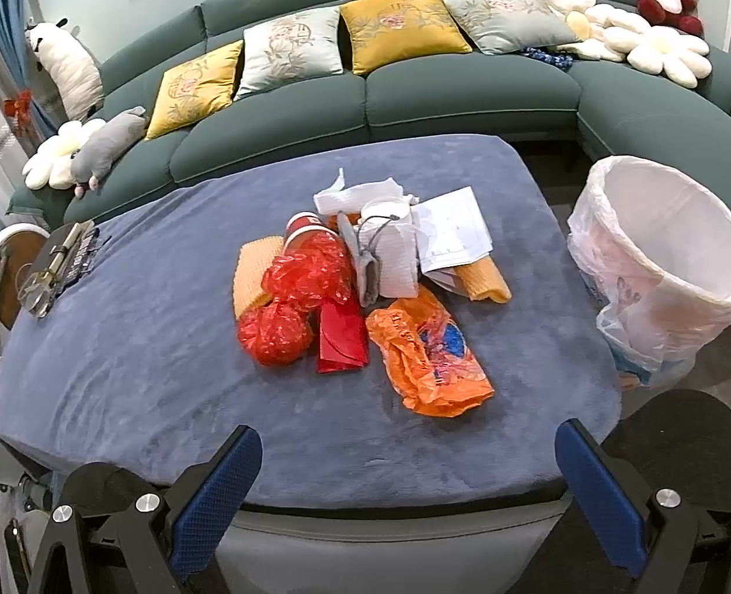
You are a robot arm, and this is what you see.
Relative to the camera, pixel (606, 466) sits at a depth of 70mm.
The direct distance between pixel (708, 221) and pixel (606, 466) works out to 491mm.
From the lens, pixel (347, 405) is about 336mm away.
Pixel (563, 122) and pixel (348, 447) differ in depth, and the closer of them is pixel (348, 447).
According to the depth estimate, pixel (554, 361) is 313mm from the camera.
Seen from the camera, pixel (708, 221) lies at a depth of 312mm.
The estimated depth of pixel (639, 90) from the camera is 768mm.
